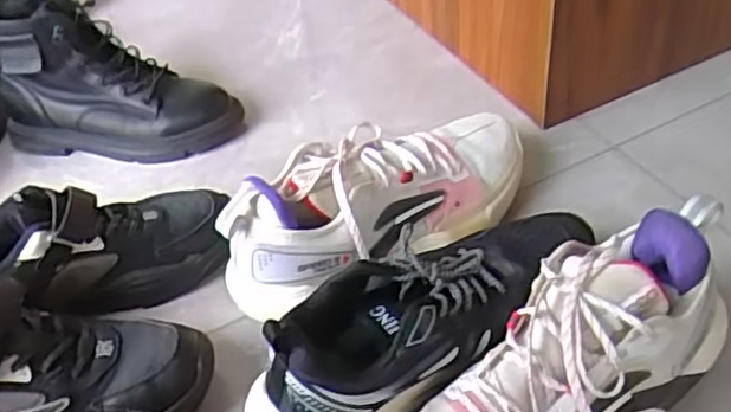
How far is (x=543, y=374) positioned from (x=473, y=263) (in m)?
0.10

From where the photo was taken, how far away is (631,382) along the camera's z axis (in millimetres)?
487

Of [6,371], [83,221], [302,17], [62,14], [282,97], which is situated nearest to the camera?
[6,371]

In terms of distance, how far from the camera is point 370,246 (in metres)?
0.61

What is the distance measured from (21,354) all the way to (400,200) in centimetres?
30.5

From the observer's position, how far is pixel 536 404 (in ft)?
1.59

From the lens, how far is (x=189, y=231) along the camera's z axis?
0.65 metres

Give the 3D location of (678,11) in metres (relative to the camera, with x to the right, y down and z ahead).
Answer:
(0.331, -0.206, 0.801)

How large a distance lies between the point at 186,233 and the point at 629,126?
1.480 ft

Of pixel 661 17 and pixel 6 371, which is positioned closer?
pixel 6 371

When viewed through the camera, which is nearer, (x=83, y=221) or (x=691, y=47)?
(x=83, y=221)

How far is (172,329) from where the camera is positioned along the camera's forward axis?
57.3cm

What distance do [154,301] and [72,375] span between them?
0.13 meters

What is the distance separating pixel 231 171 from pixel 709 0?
1.791 ft

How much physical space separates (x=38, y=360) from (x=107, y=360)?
4.6 centimetres

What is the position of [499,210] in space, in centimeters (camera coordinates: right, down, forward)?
(11.9, 0.4, 67.4)

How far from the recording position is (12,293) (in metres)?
0.55

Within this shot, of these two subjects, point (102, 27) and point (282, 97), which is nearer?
point (102, 27)

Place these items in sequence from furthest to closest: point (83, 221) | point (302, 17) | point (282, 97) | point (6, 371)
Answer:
point (302, 17)
point (282, 97)
point (83, 221)
point (6, 371)

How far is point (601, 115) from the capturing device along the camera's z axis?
79.0cm

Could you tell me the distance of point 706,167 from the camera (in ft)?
2.37

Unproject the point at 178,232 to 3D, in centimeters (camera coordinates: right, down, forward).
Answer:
(-16.0, 2.3, 64.7)

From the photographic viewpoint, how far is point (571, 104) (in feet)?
2.60
